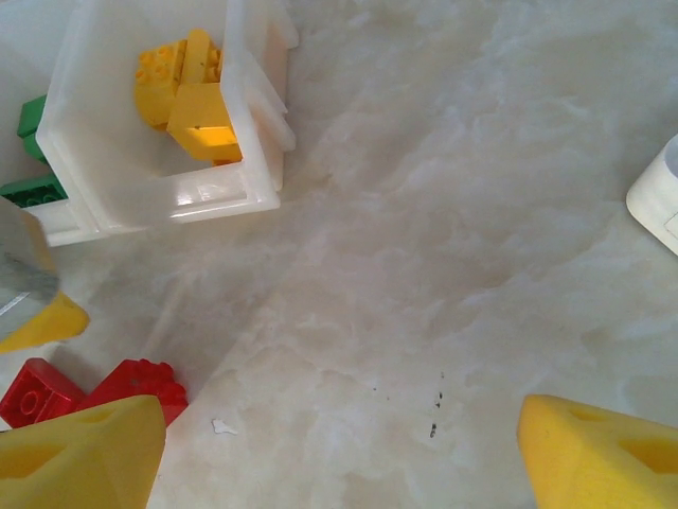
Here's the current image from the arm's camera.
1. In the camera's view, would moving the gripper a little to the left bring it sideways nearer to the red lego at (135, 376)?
Yes
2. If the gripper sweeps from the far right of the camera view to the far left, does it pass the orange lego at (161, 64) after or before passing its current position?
After
